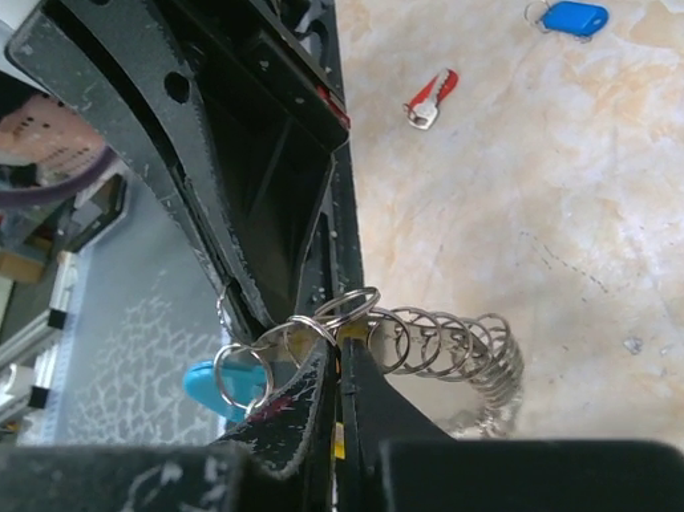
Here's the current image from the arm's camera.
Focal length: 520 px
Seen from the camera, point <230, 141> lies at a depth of 17.7 cm.
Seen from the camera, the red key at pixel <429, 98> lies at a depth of 42.5 cm.
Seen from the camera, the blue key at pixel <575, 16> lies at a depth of 35.4 cm.
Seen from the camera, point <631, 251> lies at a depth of 27.5 cm.
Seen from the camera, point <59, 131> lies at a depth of 85.3 cm.
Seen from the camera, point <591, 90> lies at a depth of 33.0 cm.
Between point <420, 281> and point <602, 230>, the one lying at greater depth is point <420, 281>.
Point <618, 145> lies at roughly 30.3 cm from the camera.
